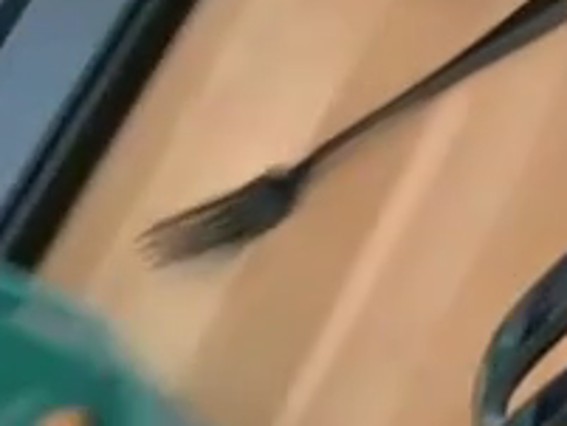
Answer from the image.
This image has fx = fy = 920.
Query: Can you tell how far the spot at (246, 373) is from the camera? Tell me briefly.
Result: It's roughly 35.9 centimeters from the lens.
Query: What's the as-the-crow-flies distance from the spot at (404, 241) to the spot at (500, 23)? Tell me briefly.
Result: About 10.5 centimeters.
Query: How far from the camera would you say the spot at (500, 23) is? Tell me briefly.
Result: Maybe 39.2 centimeters.
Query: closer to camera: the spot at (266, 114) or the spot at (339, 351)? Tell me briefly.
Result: The spot at (339, 351), I think.
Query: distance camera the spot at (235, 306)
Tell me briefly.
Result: The spot at (235, 306) sits about 37.6 centimeters away.
